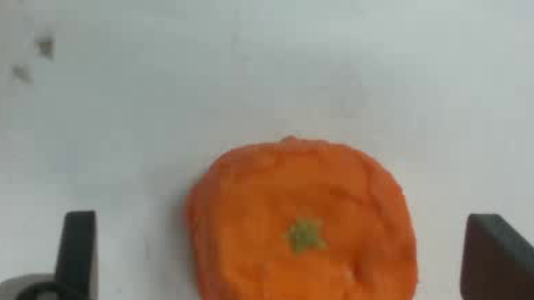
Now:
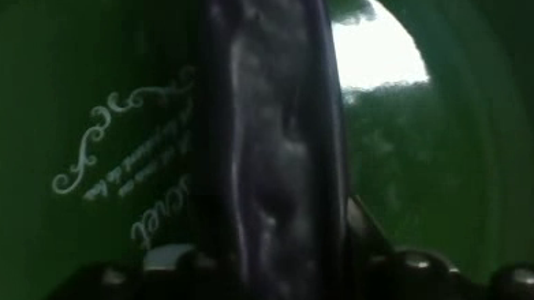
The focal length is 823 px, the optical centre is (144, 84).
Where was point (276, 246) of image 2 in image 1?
out of view
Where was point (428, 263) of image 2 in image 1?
on the gripper
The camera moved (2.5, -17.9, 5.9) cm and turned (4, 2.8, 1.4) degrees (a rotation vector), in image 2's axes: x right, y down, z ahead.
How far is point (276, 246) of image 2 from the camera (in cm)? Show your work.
In image 1: out of view, so can't triangulate
Depth by eye ≈ 15.4 cm
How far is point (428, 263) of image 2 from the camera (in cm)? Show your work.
In image 1: it moves with the camera, so can't triangulate
Depth by eye ≈ 13.6 cm
